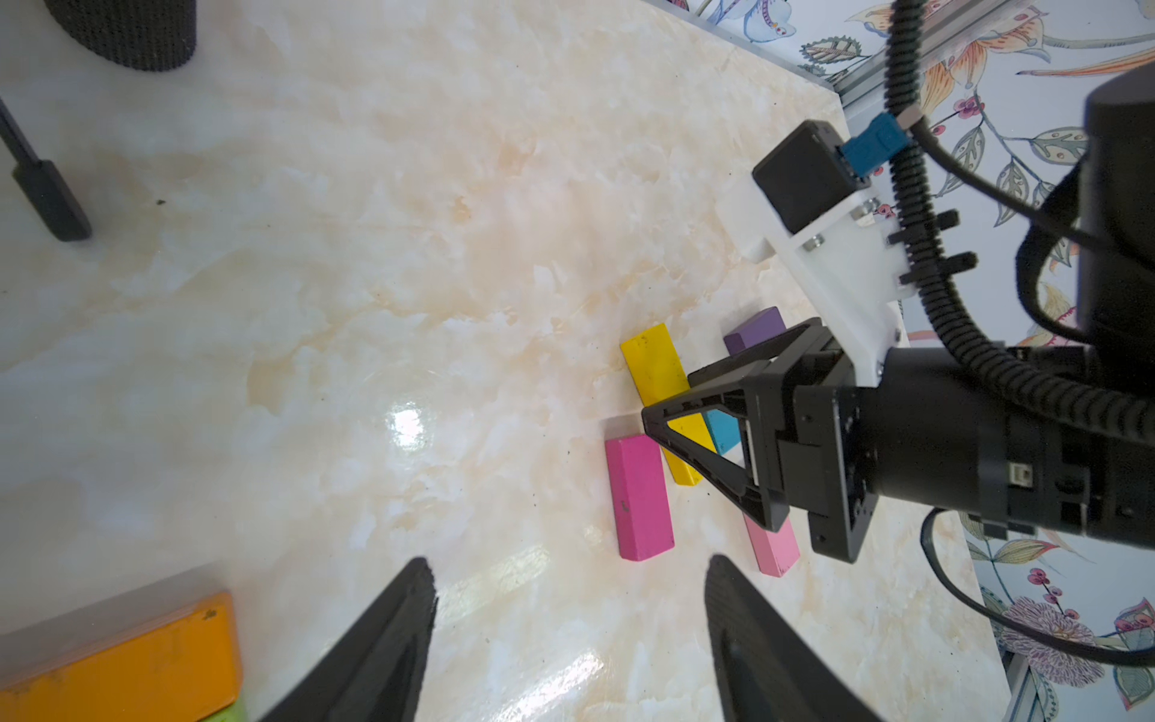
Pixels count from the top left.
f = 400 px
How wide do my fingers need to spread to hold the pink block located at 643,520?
~3.1 centimeters
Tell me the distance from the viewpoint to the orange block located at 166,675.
~11.8 centimeters
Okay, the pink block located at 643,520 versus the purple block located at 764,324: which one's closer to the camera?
The pink block
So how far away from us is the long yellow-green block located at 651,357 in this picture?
~24.5 centimeters
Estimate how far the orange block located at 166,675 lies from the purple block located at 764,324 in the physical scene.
~34.9 centimeters
